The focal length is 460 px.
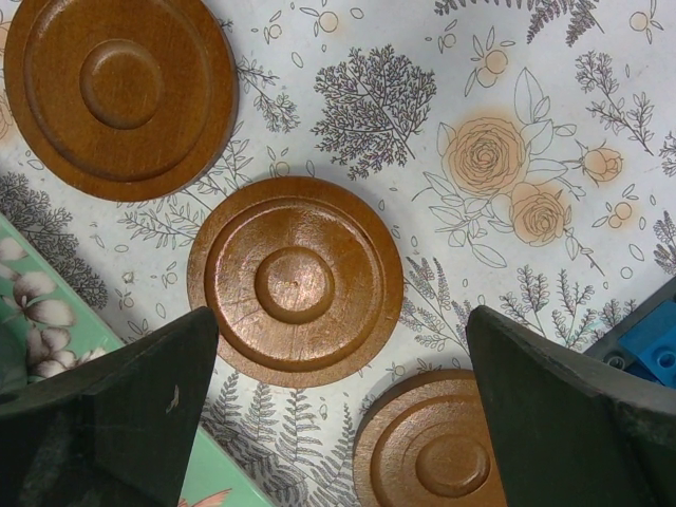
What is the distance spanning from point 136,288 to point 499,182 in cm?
19.6

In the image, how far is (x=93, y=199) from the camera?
0.778 ft

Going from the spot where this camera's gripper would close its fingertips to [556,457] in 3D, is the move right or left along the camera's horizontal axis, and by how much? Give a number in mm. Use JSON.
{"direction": "right", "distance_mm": 41}

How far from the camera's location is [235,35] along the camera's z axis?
8.59 inches

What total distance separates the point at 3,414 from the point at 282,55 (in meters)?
0.20

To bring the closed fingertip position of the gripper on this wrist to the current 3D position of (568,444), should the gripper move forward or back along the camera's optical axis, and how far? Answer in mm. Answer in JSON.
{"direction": "back", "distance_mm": 67}

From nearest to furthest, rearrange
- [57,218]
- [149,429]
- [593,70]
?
[149,429], [593,70], [57,218]

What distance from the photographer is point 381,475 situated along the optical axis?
250 mm

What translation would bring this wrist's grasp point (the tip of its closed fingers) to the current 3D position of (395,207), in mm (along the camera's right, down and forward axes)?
(28, -43, 81)

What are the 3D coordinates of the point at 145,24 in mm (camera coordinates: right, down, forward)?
(-89, -105, 211)

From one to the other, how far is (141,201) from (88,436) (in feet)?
0.56

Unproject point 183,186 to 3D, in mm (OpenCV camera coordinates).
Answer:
(-76, -33, 224)

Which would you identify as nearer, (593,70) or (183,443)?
(183,443)

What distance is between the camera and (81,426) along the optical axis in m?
0.07

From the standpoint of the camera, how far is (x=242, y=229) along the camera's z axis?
0.747 feet

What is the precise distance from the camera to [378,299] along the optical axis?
231mm

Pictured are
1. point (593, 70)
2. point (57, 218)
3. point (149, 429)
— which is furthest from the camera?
point (57, 218)

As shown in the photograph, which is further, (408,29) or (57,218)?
(57,218)

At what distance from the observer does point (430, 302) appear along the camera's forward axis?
9.40 inches

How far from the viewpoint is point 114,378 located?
8.6cm

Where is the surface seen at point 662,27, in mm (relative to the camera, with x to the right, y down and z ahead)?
(150, -104, 208)

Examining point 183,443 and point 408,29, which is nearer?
point 183,443

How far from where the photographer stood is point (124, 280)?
245 millimetres

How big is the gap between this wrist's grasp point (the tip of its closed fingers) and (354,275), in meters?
0.08

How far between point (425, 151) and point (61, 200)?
18.8 centimetres

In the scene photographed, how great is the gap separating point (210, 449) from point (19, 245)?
150 millimetres
